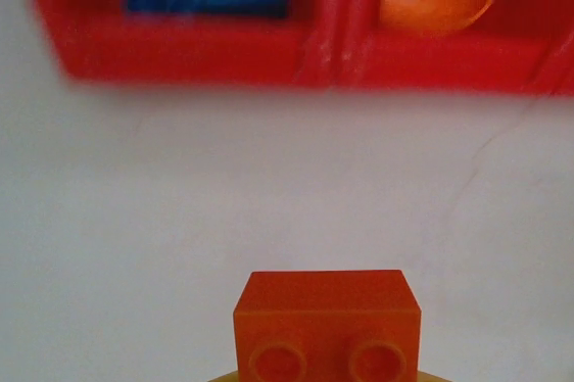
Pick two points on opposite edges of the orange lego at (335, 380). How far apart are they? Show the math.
Real span ≈ 3.0 cm
Endpoints: (239, 380), (416, 380)
Span in pixels = 416 − 239 = 177 px
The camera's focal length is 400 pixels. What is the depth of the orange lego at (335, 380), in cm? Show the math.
Depth = focal length × real span ÷ span in pixels = 400 × 3.0 ÷ 177 = 6.8 cm
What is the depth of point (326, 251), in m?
0.22
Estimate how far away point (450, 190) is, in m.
0.24
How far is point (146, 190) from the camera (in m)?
0.21
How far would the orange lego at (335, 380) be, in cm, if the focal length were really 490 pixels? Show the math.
Depth = focal length × real span ÷ span in pixels = 490 × 3.0 ÷ 177 = 8.3 cm
